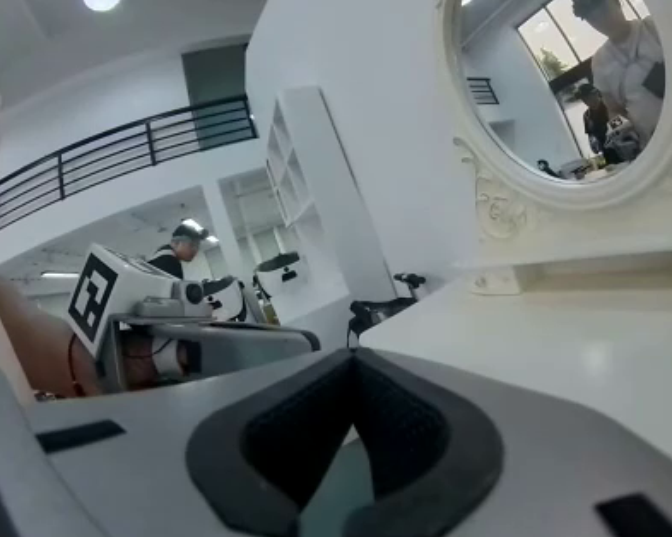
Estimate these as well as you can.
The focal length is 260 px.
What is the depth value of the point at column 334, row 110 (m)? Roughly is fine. The depth is 1.23 m.
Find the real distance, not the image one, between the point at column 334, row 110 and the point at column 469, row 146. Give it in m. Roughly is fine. Estimated: 0.92 m.
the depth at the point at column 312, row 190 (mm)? The camera is 1278 mm from the point at column 312, row 190.
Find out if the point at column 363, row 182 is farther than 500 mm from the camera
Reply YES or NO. YES
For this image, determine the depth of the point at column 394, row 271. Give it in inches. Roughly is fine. 51 in.
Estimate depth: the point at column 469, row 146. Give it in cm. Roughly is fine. Approximately 57 cm.
